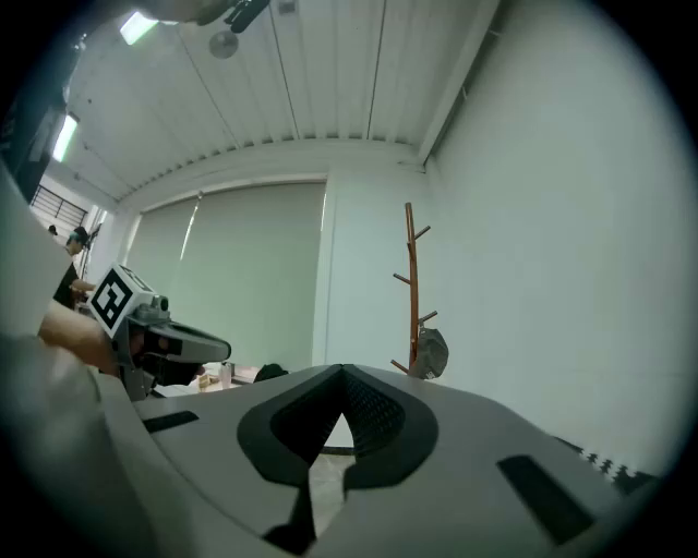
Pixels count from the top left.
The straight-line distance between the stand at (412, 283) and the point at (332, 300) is 65 cm.
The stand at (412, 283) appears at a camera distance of 68 cm.
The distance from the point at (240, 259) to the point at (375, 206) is 132 cm.
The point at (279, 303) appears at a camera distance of 128 cm.
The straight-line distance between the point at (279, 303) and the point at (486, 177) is 174 cm.
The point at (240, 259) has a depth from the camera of 137 cm.
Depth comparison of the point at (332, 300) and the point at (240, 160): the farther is the point at (240, 160).
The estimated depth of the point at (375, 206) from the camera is 133 cm.
